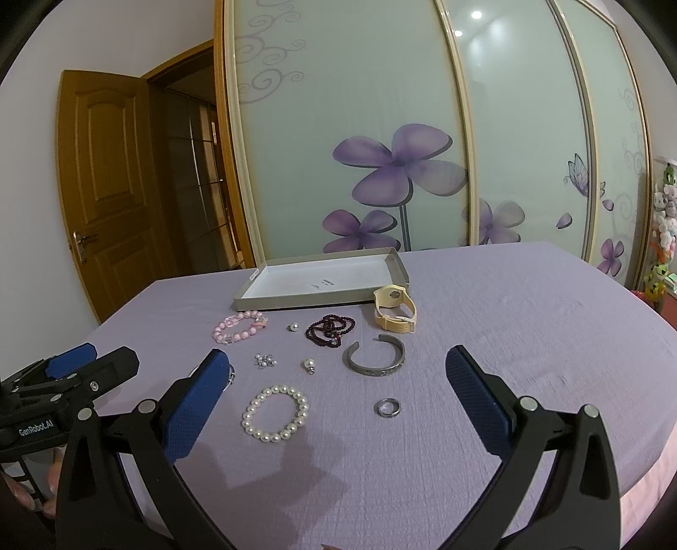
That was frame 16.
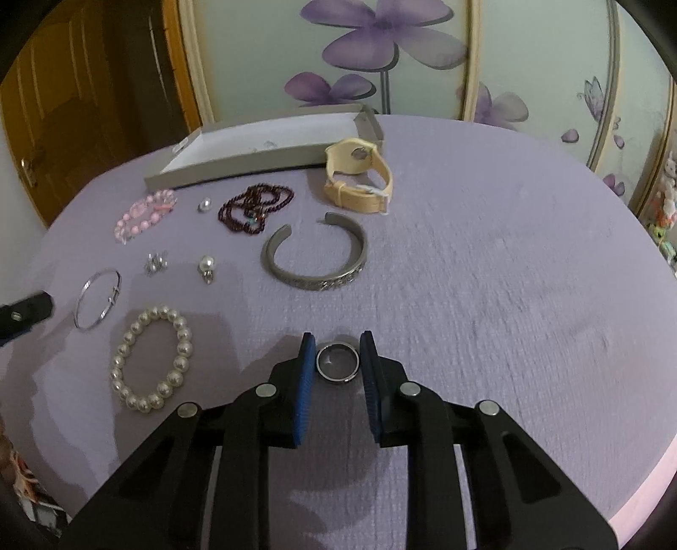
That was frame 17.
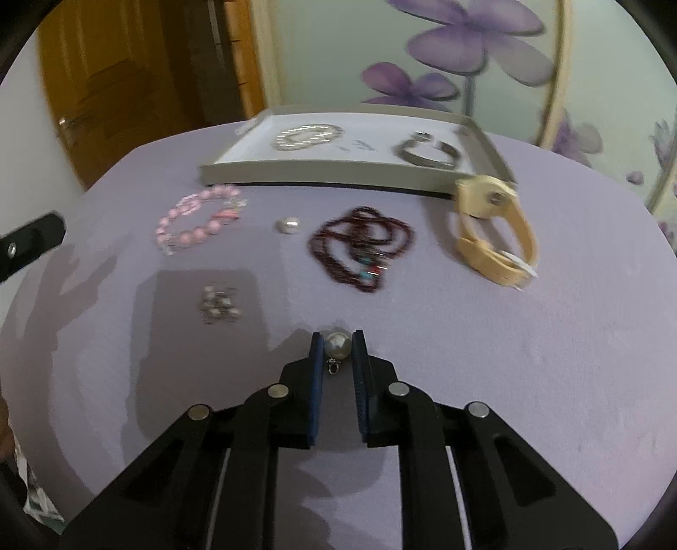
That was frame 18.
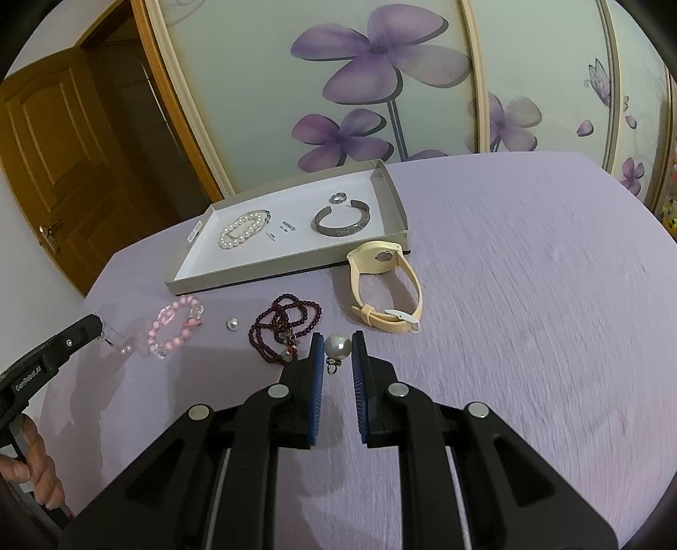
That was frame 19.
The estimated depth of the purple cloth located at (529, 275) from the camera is 8 inches.
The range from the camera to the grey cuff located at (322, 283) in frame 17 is 6 inches.
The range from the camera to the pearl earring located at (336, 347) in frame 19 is 5 inches.
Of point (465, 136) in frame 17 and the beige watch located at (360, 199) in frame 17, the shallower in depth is the beige watch located at (360, 199) in frame 17.
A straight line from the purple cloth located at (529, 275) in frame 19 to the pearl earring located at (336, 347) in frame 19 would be 8 inches long.
